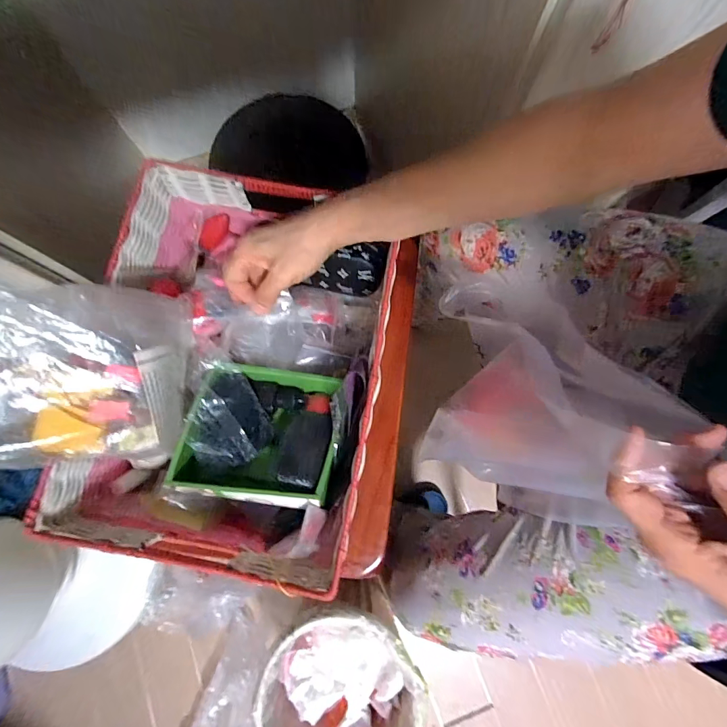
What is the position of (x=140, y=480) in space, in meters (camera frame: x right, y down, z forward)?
(-0.238, 0.124, 0.404)

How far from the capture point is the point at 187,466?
1.182 feet

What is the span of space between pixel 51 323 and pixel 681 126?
1.452 ft

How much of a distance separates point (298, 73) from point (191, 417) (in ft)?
3.226

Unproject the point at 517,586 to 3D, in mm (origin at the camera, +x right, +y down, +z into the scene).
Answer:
(147, 213, 363)

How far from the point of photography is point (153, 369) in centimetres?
31.6

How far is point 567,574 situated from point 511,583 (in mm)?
53

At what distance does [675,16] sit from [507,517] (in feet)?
1.904

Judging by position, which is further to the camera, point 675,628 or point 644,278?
point 644,278

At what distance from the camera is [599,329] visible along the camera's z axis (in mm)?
429

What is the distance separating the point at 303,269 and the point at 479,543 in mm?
329

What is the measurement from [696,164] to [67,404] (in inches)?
18.39

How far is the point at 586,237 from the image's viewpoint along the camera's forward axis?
0.419 metres

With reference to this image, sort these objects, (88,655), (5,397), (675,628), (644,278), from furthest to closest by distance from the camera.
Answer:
(88,655), (644,278), (675,628), (5,397)

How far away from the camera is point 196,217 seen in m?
0.426

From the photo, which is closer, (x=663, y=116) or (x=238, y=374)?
(x=663, y=116)

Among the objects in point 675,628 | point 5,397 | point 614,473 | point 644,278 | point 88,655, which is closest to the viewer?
point 614,473

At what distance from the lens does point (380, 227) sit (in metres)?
0.320

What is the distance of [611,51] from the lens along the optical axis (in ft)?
1.443

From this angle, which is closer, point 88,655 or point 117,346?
point 117,346

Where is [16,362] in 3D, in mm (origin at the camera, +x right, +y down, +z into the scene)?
(-245, -1, 268)

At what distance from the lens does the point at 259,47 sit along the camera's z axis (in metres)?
0.870

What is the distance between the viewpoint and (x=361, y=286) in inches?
15.96
